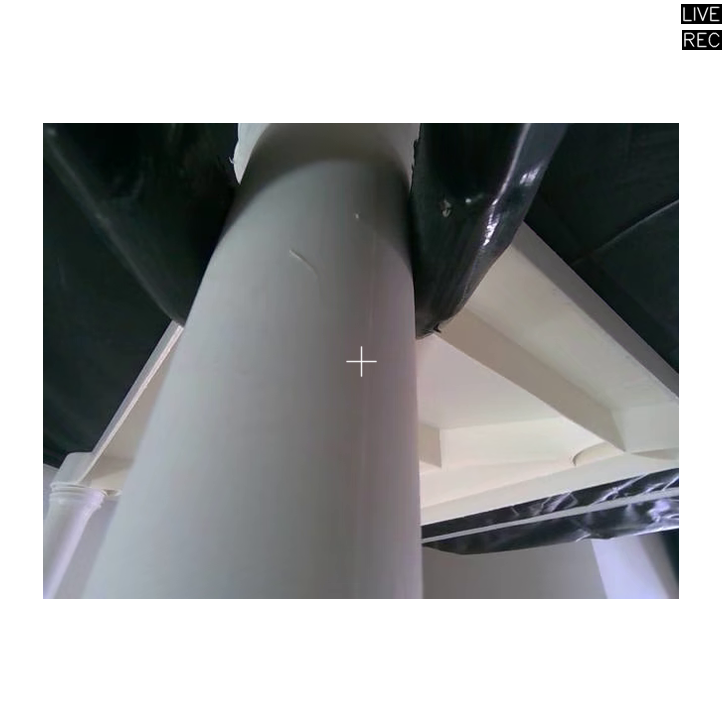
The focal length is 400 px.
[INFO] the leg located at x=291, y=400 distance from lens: 0.051 metres
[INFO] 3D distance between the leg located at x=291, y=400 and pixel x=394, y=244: 0.030 metres
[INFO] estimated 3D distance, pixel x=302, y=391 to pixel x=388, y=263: 0.024 metres
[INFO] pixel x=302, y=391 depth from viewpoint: 0.051 metres
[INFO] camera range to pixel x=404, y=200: 0.068 metres
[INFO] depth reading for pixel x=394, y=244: 0.064 metres
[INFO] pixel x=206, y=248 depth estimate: 0.062 metres
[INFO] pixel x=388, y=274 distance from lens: 0.061 metres
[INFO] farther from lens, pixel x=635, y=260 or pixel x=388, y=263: pixel x=635, y=260
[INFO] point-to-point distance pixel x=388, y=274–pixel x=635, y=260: 0.171 metres
